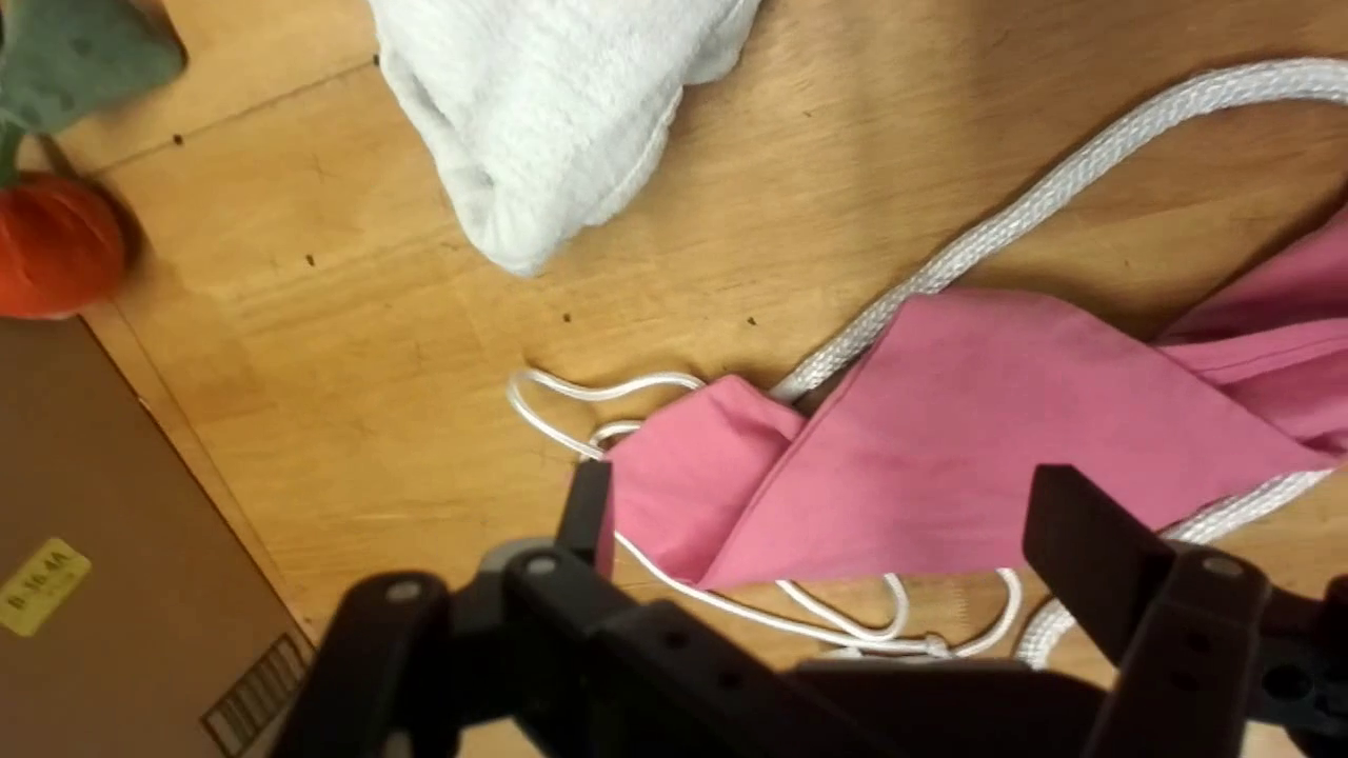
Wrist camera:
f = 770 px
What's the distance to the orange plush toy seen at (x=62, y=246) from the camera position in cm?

38.5 cm.

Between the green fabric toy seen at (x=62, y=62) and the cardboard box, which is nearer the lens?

The green fabric toy.

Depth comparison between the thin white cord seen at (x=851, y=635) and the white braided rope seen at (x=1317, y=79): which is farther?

The thin white cord.

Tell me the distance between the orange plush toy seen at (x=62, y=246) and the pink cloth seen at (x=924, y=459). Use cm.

42.5 cm.

